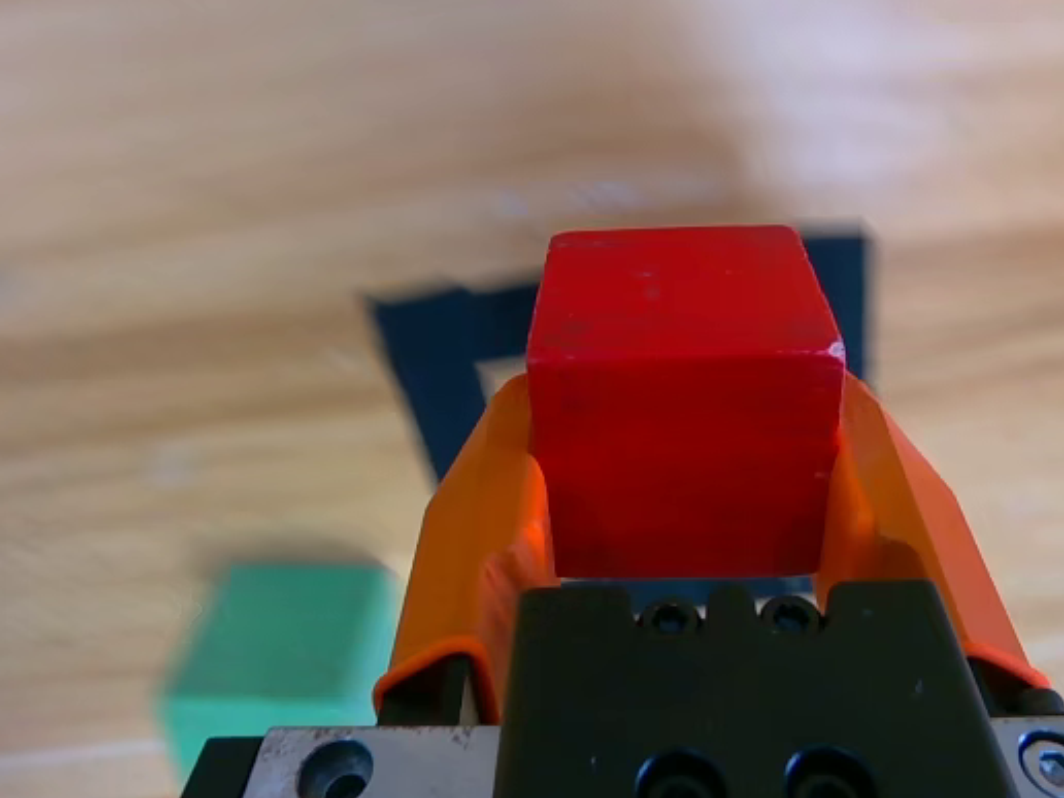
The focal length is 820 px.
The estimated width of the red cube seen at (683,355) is 4 centimeters.
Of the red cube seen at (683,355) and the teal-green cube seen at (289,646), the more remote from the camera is the teal-green cube.
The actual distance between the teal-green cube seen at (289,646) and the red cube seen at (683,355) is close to 13 centimeters.
